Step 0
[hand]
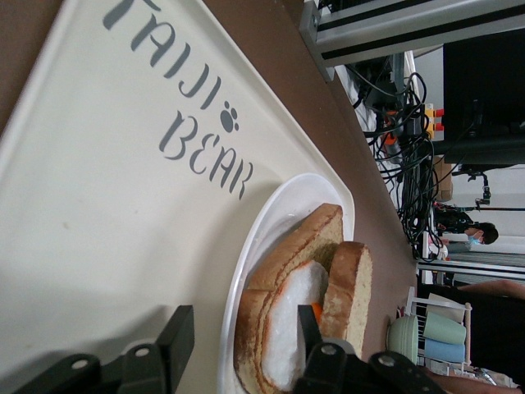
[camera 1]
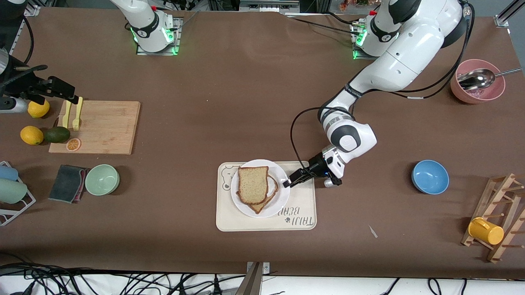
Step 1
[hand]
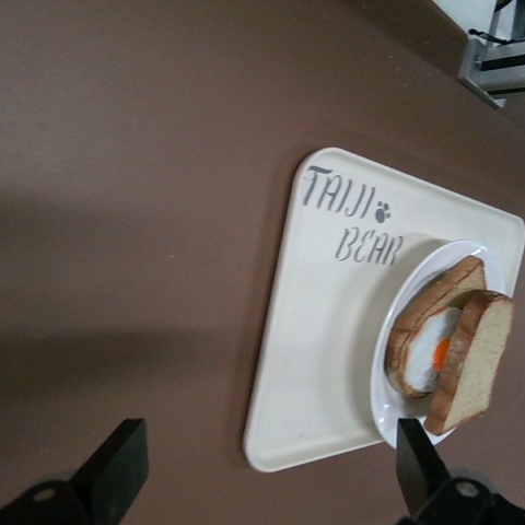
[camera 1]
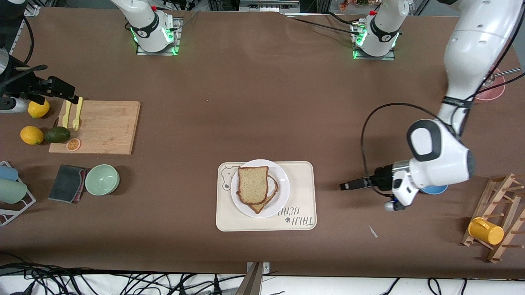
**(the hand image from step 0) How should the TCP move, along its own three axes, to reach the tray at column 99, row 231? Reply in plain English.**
5.8 cm to the left, 5.2 cm up and 2.9 cm back in the hand's frame.

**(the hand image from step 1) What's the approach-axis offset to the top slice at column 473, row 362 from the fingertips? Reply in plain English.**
Something like 24.5 cm.

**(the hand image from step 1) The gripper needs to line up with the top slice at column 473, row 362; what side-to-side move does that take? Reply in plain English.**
18.0 cm to the right, roughly.

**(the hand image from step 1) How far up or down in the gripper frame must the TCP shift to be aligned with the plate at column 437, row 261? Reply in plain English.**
Estimate: 4.6 cm up.

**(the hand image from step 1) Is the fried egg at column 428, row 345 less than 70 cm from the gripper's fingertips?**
Yep

